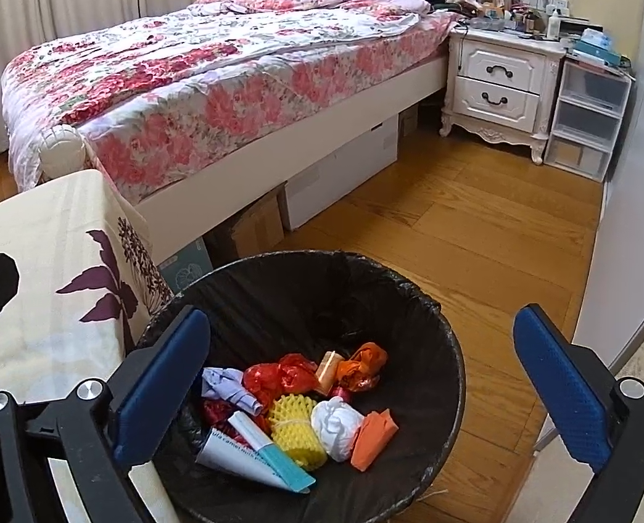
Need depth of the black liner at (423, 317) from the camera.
About 12.6 in from the camera.
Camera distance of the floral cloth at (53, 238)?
12.1 in or so.
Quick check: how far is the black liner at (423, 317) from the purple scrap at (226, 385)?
About 7.5 in.
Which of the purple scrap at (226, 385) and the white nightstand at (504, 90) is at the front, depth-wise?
The purple scrap is closest.
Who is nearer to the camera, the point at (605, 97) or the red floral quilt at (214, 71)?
The red floral quilt at (214, 71), by the look of it.
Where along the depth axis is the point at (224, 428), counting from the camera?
Roughly 12.6 in.
